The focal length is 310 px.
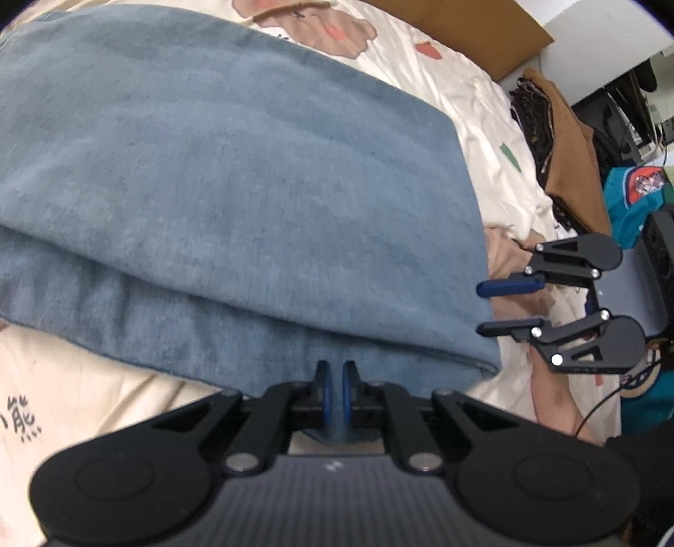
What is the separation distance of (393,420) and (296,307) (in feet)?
0.309

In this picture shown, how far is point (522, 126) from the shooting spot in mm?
471

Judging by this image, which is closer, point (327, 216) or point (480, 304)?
point (327, 216)

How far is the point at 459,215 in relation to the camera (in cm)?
25.9

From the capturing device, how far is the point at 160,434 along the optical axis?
6.3 centimetres

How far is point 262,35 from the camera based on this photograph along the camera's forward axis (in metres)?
0.202

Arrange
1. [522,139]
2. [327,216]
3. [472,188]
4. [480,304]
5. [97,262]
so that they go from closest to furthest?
[97,262] < [327,216] < [480,304] < [472,188] < [522,139]

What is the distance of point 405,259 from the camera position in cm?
21.0

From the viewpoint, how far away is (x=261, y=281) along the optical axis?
15.6 centimetres

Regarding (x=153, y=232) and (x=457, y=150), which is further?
(x=457, y=150)

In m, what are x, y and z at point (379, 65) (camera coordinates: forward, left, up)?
(0.317, -0.061, 0.294)

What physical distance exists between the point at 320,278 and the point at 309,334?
0.032m

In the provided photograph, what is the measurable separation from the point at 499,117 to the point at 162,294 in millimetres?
606

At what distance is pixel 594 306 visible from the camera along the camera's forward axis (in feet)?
0.617

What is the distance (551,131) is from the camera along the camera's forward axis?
15.34 inches

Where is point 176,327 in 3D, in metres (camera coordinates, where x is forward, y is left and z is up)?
(0.136, 0.075, -0.016)

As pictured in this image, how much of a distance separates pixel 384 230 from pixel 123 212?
0.164 metres
